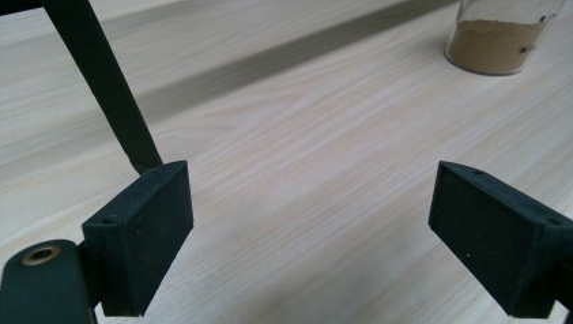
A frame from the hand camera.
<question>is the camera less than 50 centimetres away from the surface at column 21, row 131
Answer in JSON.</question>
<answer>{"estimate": true}</answer>
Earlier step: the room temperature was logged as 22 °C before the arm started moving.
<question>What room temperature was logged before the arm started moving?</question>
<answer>The room temperature was logged as 22 °C.</answer>
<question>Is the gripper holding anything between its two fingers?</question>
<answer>No, nothing is held.</answer>
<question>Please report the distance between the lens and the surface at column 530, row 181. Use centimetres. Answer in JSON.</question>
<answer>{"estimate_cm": 16.1}</answer>
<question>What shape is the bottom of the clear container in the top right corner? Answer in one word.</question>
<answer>Round</answer>
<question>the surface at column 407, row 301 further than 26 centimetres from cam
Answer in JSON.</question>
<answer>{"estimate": false}</answer>
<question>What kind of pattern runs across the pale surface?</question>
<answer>Streaky wood grain</answer>
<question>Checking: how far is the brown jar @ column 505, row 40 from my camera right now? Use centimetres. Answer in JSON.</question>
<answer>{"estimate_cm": 22.6}</answer>
